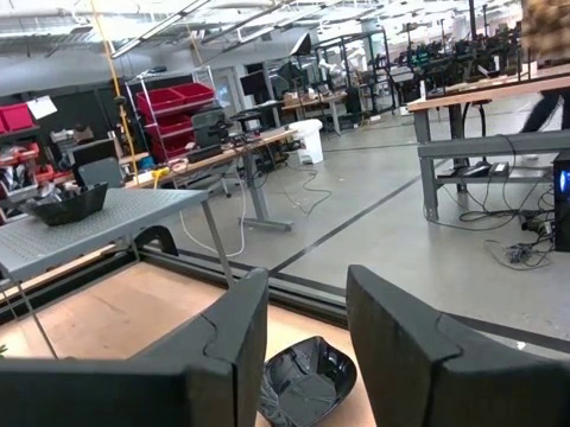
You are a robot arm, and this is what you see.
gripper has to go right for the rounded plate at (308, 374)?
Yes
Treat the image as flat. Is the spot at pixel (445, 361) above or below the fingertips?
Below
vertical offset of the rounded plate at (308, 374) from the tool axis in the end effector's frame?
183 mm down
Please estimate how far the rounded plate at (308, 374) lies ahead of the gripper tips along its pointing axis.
Approximately 159 mm
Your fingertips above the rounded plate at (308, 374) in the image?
Yes
